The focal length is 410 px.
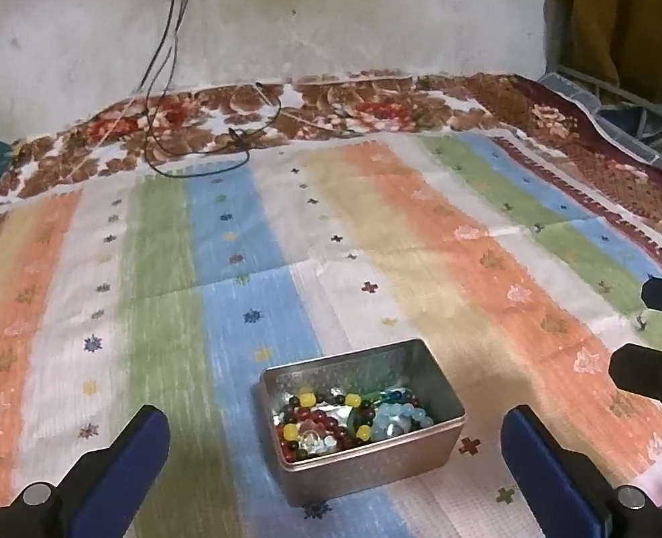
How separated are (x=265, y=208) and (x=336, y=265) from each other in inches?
7.50

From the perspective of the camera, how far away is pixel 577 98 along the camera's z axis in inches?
43.69

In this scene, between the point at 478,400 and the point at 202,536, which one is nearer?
the point at 202,536

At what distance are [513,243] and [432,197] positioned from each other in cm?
17.1

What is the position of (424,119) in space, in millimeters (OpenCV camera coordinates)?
(238, -389, 998)

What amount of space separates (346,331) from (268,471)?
181 mm

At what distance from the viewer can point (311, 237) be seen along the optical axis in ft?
1.92

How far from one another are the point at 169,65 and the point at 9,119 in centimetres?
48.4

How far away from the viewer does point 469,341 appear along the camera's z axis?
1.412 feet

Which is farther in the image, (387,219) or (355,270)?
(387,219)

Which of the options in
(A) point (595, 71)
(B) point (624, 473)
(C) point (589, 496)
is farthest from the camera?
(A) point (595, 71)

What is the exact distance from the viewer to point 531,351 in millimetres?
416

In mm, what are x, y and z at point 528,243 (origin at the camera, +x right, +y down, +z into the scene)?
(308, -43, 594)

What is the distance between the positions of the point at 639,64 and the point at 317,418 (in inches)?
53.21

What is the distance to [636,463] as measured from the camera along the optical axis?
0.28 m

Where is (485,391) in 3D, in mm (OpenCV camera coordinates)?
(153, 119, 374)

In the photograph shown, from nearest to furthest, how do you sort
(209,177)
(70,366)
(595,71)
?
1. (70,366)
2. (209,177)
3. (595,71)

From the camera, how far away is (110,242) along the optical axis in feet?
1.89

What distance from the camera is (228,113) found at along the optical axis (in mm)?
972

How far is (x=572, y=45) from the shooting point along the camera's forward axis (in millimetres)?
1084

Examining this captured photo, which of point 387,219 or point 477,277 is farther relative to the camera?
point 387,219

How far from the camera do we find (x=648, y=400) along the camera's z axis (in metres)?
0.34

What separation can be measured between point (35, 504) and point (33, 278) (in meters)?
0.59
